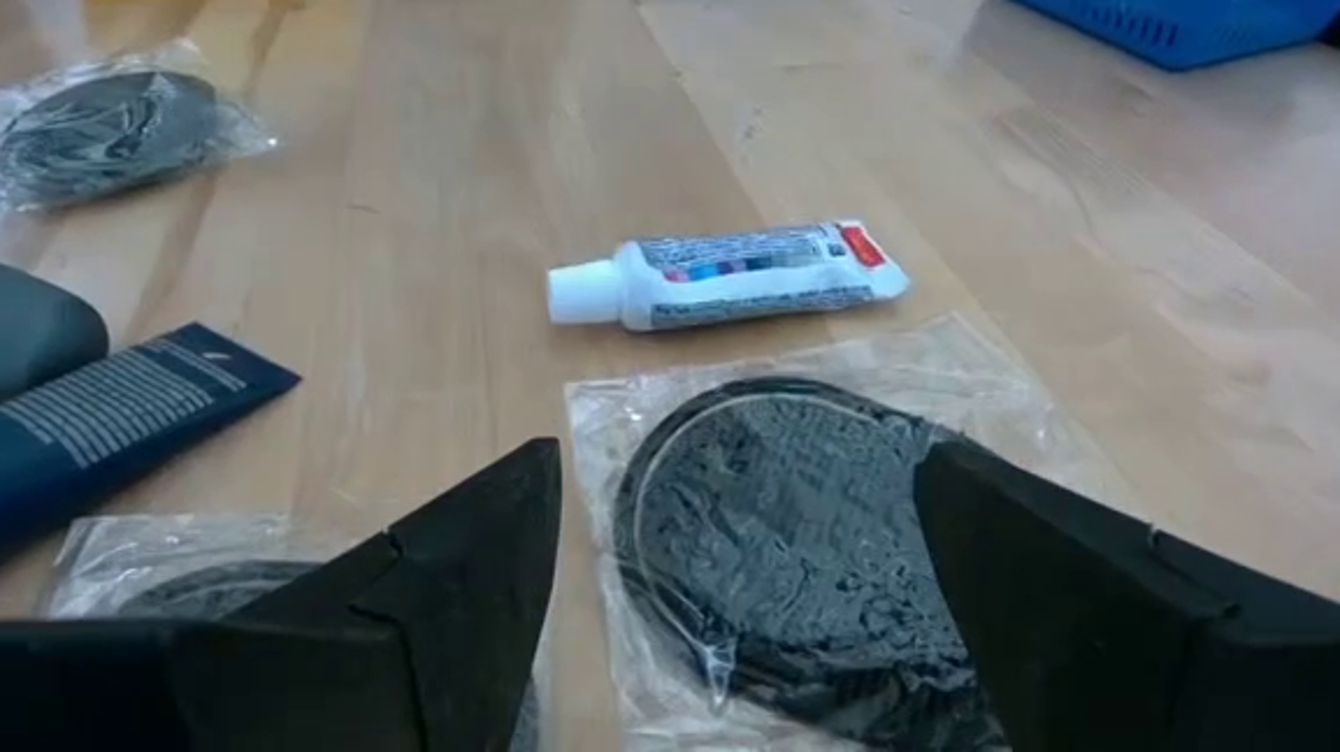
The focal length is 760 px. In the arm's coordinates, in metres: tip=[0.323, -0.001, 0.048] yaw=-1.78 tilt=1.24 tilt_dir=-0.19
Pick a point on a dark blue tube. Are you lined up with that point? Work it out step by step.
Dark blue tube: at (26, 463)
Where the gripper would land if lowered straight down: (731, 656)
Gap right in the image ≈ -0.148 m
Gap up in the image ≈ 0.035 m
Image right, in the arm's axes = (cos(yaw), sin(yaw)) = (cos(-1.78), sin(-1.78)) = (-0.208, -0.978)
Image up, in the arm's axes = (-sin(yaw), cos(yaw)) = (0.978, -0.208)
Move = gap right × image right + gap up × image up = -0.148 × (-0.208, -0.978) + 0.035 × (0.978, -0.208) = (0.065, 0.137) m
Target = tip + move = (0.323, -0.001) + (0.065, 0.137) = (0.388, 0.136) m
Length of the move = √(0.065² + 0.137²) = 0.152 m
Lined up (within 0.02 m)? 0.152 ≥ 0.02, so no
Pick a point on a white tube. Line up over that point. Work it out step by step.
White tube: at (702, 279)
Where the gripper would land if lowered straight down: (731, 656)
Gap right in the image ≈ -0.001 m
Gap up in the image ≈ 0.098 m
Image right, in the arm's axes = (cos(yaw), sin(yaw)) = (cos(-1.78), sin(-1.78)) = (-0.208, -0.978)
Image up, in the arm's axes = (-sin(yaw), cos(yaw)) = (0.978, -0.208)
Move = gap right × image right + gap up × image up = -0.001 × (-0.208, -0.978) + 0.098 × (0.978, -0.208) = (0.096, -0.019) m
Target = tip + move = (0.323, -0.001) + (0.096, -0.019) = (0.419, -0.020) m
Length of the move = √(0.096² + (-0.019)²) = 0.098 m
Lined up before moving (within 0.02 m)? 0.098 ≥ 0.02, so no
